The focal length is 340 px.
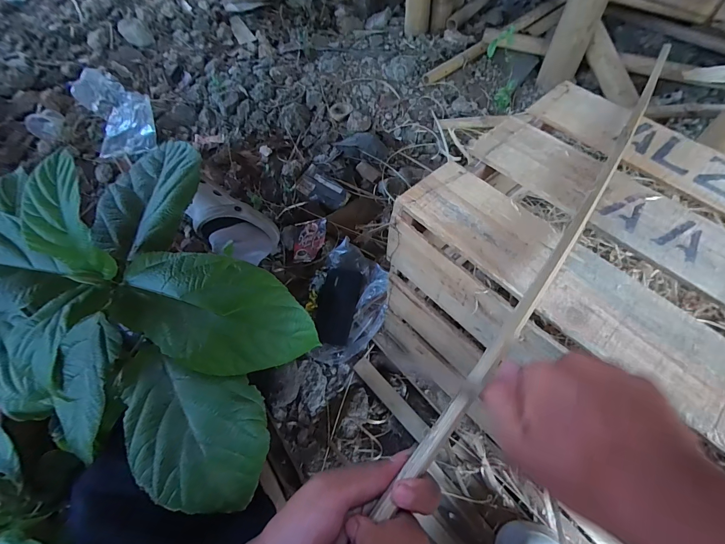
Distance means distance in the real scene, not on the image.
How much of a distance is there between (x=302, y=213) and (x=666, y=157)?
64.8cm

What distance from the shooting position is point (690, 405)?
10.46 inches

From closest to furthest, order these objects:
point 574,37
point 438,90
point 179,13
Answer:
point 574,37 < point 438,90 < point 179,13

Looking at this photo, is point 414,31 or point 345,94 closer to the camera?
point 345,94

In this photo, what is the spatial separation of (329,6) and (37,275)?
48.72 inches

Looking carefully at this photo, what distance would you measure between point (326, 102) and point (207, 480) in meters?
0.966

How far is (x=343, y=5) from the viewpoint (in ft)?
3.873

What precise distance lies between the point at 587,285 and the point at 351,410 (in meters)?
0.458

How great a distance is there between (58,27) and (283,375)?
1299 millimetres

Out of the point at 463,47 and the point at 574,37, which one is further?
the point at 463,47

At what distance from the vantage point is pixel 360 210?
879 mm

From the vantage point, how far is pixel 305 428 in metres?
0.622

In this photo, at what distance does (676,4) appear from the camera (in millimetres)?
933

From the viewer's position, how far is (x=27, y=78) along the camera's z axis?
0.957 metres

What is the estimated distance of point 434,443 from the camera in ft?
0.758

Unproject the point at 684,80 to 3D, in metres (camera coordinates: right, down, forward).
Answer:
(0.895, -0.531, 0.953)

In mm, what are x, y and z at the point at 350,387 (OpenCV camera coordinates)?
(-23, 225, 668)

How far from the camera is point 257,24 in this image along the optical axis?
1179 mm

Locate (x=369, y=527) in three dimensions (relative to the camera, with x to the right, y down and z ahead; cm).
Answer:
(0.4, 14.9, 20.1)

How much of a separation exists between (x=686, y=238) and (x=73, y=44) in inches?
60.13

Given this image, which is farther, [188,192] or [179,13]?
[179,13]

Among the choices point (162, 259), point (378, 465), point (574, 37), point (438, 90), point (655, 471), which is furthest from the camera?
point (438, 90)

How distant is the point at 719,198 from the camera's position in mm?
373
